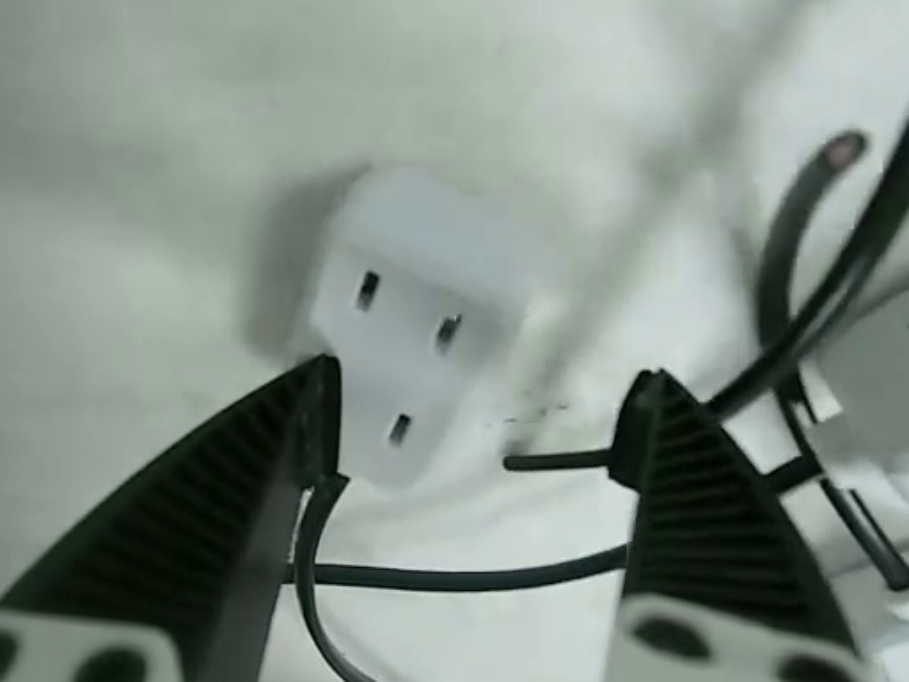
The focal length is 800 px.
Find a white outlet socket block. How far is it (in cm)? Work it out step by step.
Position in the image: (432, 295)
Opposite edges: (307, 291), (524, 384)
Apparent span = sqrt((524 - 307)^2 + (384 - 291)^2) = 236 px
Physical span: about 4.2 cm
Depth = focal length * physical span / apparent span = 800 * 4.2 / 236 = 14.2 cm
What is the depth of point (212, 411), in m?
0.154
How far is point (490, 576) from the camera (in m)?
0.172
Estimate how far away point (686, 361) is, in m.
0.137
